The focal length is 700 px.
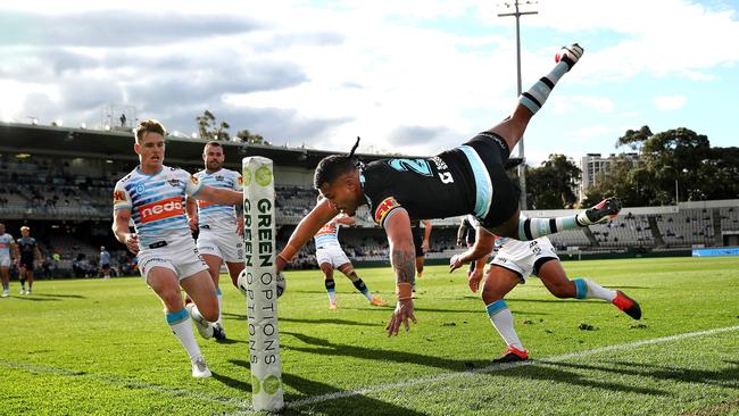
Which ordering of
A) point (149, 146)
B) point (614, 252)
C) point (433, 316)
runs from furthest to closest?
point (614, 252) > point (433, 316) > point (149, 146)

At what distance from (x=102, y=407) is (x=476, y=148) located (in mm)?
3521

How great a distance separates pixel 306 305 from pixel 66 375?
851 cm

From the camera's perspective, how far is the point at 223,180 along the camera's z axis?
31.7 ft

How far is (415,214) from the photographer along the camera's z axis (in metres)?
5.08

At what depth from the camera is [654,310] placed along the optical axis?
414 inches

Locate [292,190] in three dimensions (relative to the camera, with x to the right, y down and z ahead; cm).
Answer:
(-740, -170, 6712)

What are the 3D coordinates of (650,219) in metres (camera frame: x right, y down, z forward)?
(32.25, 1.37, 79.75)

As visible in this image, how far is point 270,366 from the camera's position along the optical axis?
4.55 meters

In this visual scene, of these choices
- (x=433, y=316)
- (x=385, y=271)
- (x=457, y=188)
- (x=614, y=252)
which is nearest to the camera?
(x=457, y=188)

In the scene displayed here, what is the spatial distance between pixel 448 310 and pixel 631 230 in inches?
2844

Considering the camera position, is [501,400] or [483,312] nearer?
[501,400]

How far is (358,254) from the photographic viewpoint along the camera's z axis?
65.2 metres

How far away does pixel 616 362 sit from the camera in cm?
611

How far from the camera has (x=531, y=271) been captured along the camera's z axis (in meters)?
7.19

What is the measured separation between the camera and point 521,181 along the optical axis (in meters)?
47.5

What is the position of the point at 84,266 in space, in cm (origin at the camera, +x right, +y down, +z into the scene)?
(-1865, 383, 4556)

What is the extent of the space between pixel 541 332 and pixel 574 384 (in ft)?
10.7

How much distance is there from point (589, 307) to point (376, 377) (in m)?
6.56

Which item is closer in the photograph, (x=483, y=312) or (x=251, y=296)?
(x=251, y=296)

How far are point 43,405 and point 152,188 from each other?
2197 mm

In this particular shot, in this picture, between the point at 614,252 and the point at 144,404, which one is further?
the point at 614,252

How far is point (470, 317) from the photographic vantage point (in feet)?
34.8
